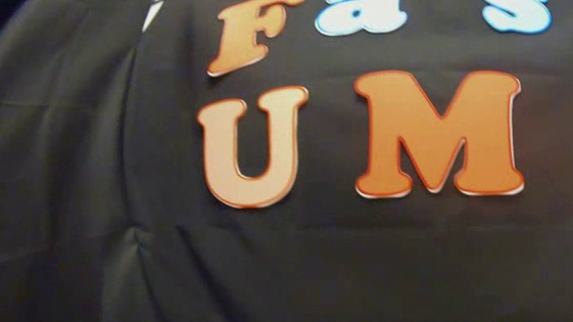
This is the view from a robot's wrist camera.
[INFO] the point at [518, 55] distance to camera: 54 centimeters.
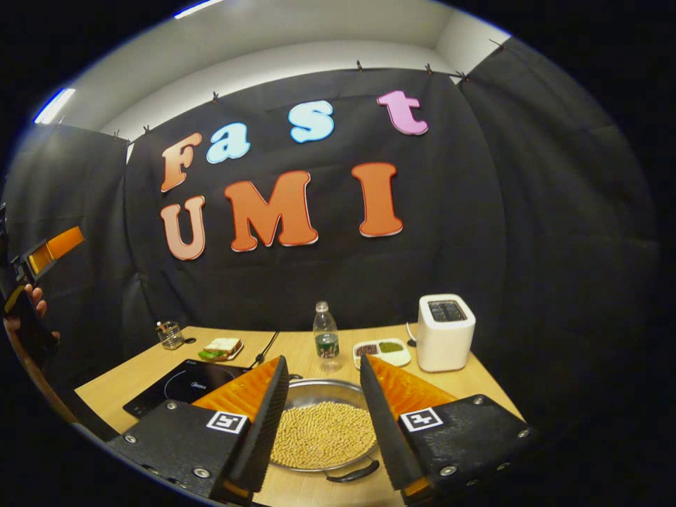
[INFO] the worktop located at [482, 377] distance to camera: 41 centimeters.
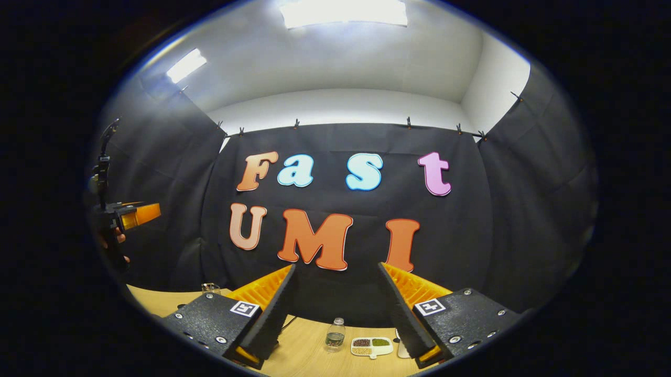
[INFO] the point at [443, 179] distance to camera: 73 centimeters.
